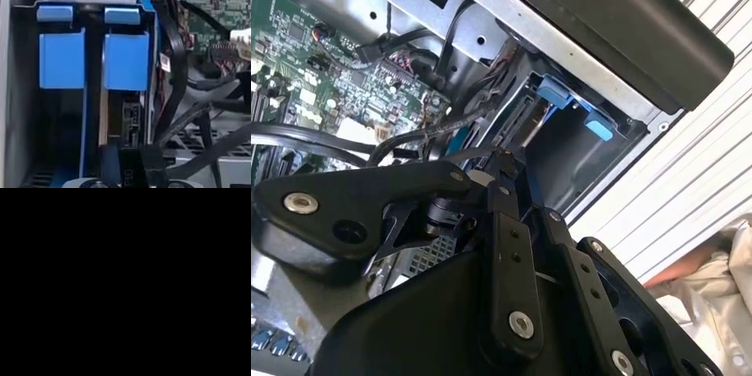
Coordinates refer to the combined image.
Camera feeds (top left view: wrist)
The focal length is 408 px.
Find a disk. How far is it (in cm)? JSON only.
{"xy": [76, 48], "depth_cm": 19.2}
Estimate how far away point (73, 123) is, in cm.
33.5
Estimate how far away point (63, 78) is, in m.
0.192
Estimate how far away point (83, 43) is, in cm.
19.3
